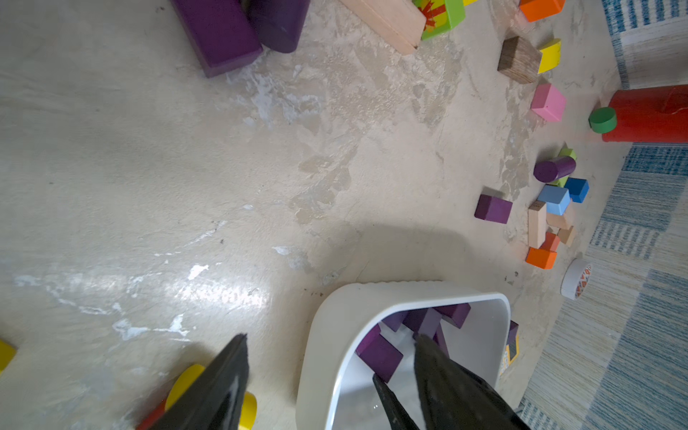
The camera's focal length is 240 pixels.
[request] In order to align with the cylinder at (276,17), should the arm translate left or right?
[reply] left
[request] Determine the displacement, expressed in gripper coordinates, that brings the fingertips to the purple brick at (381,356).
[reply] right by 0.048 meters / down by 0.140 meters / forward by 0.088 meters
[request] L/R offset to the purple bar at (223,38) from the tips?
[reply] left by 0.054 meters
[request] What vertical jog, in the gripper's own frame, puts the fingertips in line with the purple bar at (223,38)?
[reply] up by 0.105 meters
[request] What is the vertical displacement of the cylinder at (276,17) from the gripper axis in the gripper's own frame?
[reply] up by 0.114 meters
